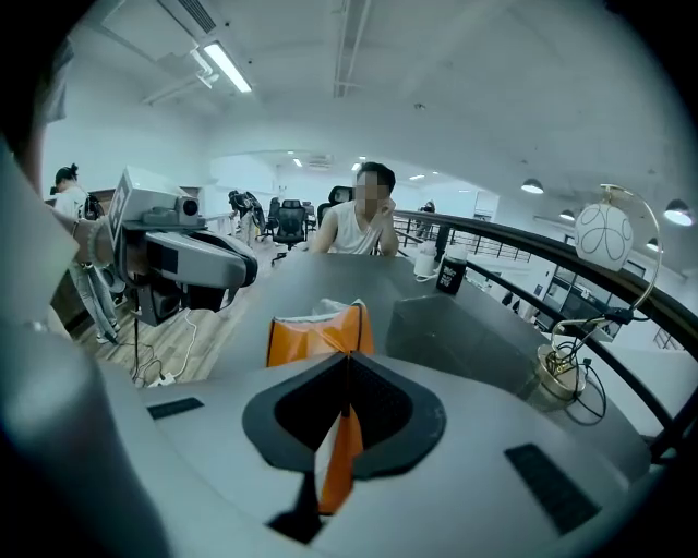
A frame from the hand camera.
[INFO] range to the pack @ x=317, y=330: 105 mm
[INFO] viewer distance to the spot at x=322, y=223: 947 mm
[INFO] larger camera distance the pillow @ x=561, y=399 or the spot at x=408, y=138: not in the image
[INFO] the spot at x=288, y=370/the spot at x=402, y=124 closer to camera: the spot at x=288, y=370
